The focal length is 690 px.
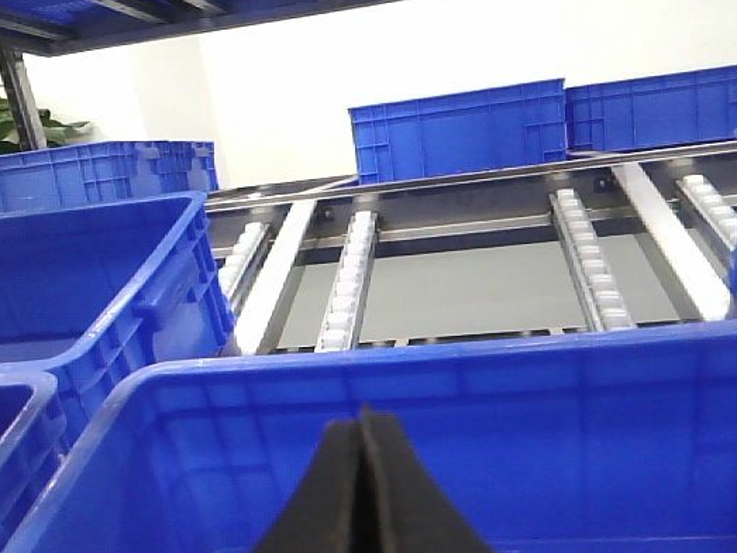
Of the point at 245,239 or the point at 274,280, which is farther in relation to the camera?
the point at 245,239

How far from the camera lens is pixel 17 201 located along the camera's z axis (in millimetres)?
1583

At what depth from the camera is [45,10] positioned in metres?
1.839

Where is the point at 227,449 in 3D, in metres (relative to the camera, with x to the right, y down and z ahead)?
(-0.095, 0.116, 0.464)

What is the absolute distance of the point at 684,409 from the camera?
41.9 cm

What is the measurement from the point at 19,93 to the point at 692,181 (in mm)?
1827

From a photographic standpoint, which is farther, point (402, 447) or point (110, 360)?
point (110, 360)

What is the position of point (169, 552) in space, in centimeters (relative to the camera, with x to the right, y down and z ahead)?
(-13.2, 18.3, 46.0)

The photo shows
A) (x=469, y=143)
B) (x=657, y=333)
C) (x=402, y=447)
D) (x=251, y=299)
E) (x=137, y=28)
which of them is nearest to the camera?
(x=402, y=447)

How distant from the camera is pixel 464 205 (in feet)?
3.577

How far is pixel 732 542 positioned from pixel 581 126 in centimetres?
142.7

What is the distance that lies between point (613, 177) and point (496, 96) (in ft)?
1.470

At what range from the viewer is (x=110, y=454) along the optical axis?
399 mm

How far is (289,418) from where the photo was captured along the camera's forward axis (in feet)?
1.468

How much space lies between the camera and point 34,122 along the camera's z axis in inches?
80.88

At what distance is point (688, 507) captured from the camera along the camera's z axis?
455mm

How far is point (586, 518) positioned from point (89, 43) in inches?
80.32

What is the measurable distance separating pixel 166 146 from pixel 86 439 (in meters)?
1.498

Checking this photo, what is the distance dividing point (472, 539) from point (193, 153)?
1.988 m

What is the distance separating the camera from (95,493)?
0.380m

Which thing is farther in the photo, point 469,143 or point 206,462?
point 469,143

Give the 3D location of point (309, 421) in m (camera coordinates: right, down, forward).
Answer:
(-0.038, 0.093, 0.447)

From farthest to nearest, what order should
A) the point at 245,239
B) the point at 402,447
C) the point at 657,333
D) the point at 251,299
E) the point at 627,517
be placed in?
the point at 245,239 > the point at 251,299 > the point at 627,517 > the point at 657,333 > the point at 402,447
